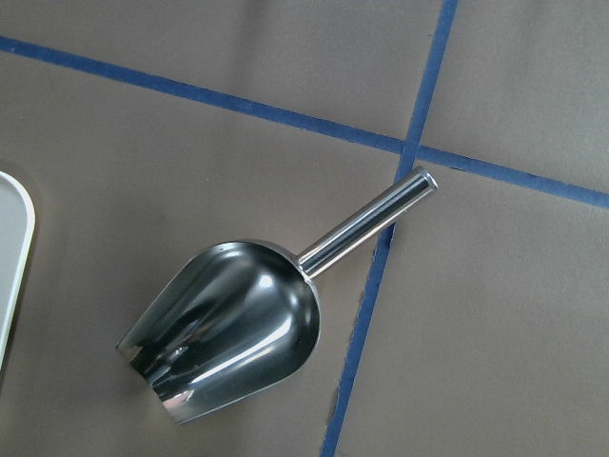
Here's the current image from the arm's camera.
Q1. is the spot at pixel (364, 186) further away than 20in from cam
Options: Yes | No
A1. No

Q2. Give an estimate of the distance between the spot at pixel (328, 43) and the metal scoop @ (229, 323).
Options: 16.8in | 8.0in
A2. 8.0in

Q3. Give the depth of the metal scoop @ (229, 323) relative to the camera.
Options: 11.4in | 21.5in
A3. 11.4in

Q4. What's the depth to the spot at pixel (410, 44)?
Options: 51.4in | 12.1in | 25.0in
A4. 12.1in

